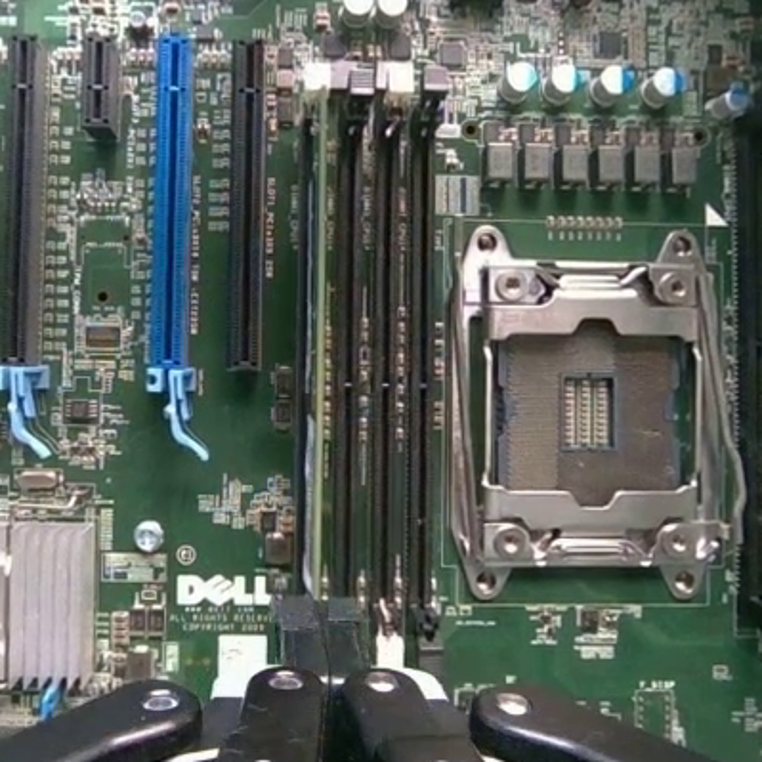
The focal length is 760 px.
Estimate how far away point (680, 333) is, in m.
0.205
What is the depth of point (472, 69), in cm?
21.5
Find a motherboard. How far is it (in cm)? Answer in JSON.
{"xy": [230, 264], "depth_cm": 20.8}
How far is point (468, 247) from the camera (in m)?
0.212
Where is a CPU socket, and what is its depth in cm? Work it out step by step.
Location: (585, 381)
Edge pixels: (591, 264), (591, 566)
Apparent span = 566 - 264 = 302 px
Physical span ~ 8.3 cm
Depth = focal length * physical span / apparent span = 760 * 8.3 / 302 = 20.9 cm
